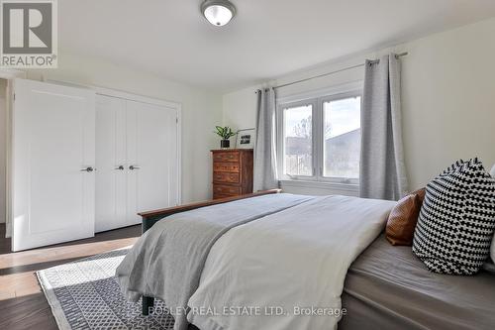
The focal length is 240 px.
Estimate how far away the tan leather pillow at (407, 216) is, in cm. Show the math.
Opposite edges: (419, 188), (403, 245)
Actual size ≈ 28.8 cm
Size in the image = sqrt((419 - 403)^2 + (245 - 188)^2) = 59 px
Distance from the camera = focal length * actual size / size in the image = 240 * 28.8 / 59 = 117.2 cm
